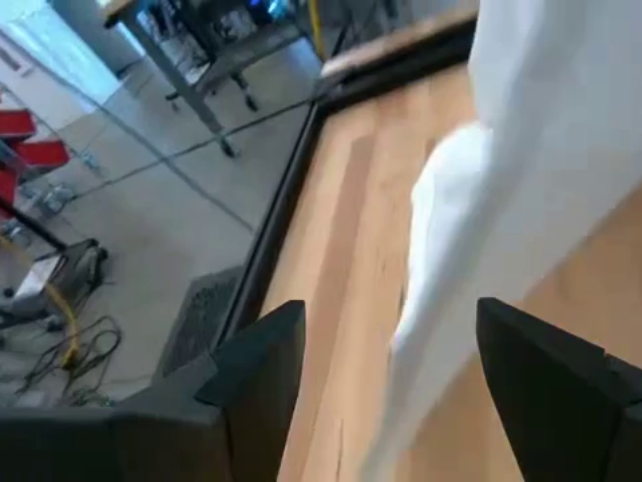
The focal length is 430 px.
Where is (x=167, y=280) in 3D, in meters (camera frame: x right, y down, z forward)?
(-0.744, 0.194, 2.182)

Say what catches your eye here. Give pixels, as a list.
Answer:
- hanging cloth [459, 269]

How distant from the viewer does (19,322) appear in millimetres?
2534

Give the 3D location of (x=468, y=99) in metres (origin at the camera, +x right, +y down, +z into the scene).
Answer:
(0.146, -0.139, 0.417)

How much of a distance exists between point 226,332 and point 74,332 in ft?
7.463

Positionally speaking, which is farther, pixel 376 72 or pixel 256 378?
pixel 376 72

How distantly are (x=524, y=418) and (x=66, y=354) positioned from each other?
2.472m

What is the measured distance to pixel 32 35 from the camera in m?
4.685

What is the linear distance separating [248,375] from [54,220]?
417.7 cm

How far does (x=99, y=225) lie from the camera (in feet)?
10.388

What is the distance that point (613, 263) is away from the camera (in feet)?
0.765

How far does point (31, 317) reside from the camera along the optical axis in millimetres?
2483

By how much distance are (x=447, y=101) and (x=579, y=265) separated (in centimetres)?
25.0

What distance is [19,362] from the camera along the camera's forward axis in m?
2.345

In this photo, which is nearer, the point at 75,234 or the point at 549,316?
the point at 549,316

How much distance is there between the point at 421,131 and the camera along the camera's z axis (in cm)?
42.3

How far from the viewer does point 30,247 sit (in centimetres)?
323.3

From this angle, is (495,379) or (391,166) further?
(391,166)
